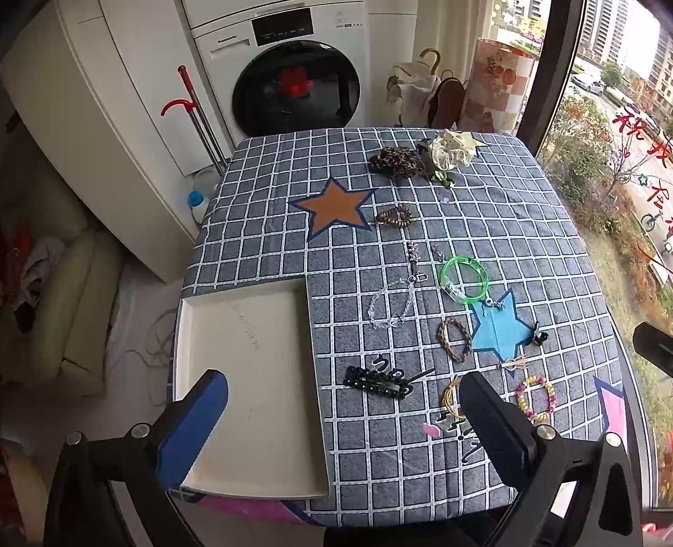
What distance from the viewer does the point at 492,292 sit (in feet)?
1.24

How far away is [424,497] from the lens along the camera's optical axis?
0.25 meters

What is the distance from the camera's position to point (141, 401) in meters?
0.86

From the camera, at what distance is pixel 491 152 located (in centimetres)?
55.1

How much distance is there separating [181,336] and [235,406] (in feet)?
0.46

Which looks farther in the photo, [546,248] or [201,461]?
[546,248]

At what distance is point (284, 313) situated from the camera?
39.2cm

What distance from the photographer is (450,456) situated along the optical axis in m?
0.27

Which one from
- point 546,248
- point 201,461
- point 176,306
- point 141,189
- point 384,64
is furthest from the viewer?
point 176,306

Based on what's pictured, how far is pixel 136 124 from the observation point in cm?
64.4

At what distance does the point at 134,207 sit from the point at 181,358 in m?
0.71

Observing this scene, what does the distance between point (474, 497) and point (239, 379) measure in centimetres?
36.2

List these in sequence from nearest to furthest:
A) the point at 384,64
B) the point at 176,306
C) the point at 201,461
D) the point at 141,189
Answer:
the point at 201,461 → the point at 141,189 → the point at 384,64 → the point at 176,306

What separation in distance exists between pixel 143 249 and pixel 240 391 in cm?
90.7

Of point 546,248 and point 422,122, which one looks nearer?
point 546,248

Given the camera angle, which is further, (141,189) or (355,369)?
(141,189)

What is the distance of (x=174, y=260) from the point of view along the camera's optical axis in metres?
1.04

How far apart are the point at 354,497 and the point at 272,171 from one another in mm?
604

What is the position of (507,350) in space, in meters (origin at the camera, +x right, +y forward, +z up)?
(0.246, 0.331, -0.107)

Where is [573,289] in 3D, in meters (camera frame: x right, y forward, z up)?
(0.424, 0.361, -0.020)

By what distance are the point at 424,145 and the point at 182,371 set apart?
59.9 centimetres

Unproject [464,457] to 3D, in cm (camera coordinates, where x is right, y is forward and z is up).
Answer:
(16.3, 26.7, -23.1)

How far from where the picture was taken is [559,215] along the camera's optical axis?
440 mm
